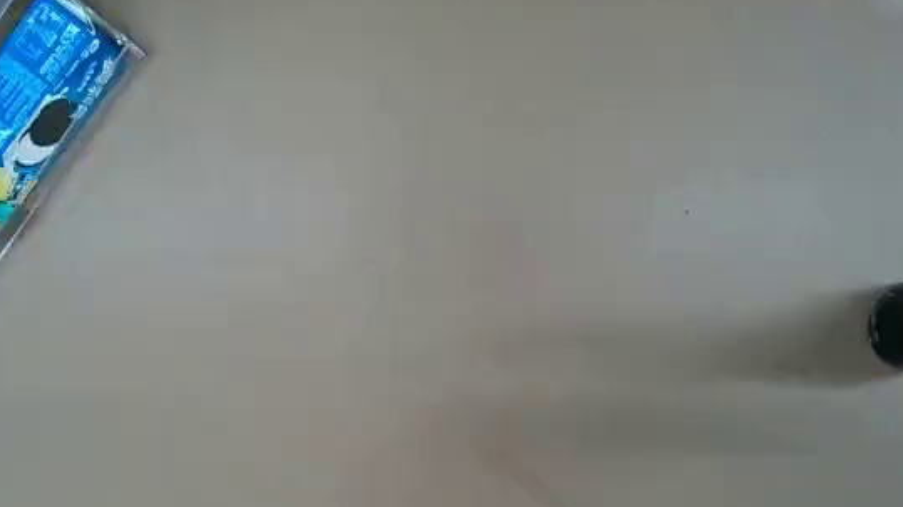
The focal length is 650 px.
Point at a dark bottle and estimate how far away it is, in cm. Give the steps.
Location: (898, 330)
Opposite edges: (895, 283), (895, 368)
Apparent size = 368 - 283 = 85 px
Physical size: about 8.0 cm
Depth = focal length * physical size / apparent size = 650 * 8.0 / 85 = 61.2 cm
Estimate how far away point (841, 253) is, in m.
0.607
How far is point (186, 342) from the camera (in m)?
0.632
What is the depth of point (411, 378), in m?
0.631
